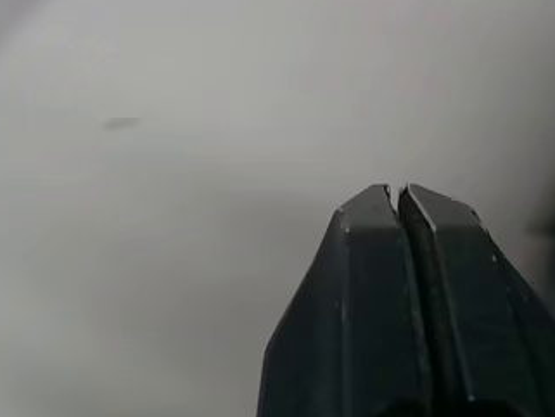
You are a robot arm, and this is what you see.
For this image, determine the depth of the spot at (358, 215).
In camera coordinates, the spot at (358, 215) has a depth of 0.082 meters.
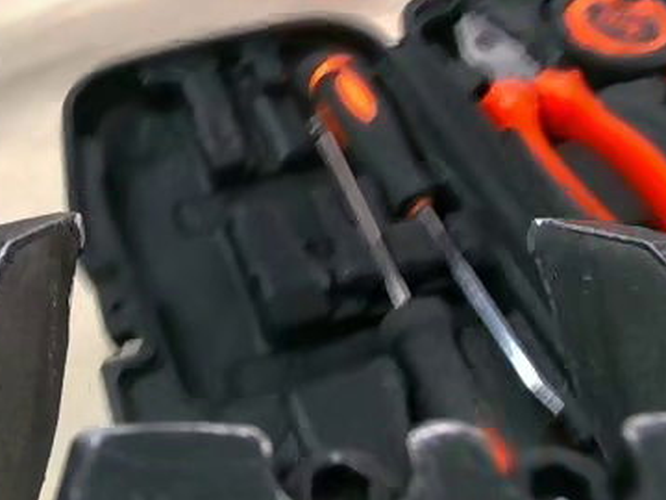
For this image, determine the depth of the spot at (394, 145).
In camera coordinates, the spot at (394, 145) has a depth of 0.285 meters.
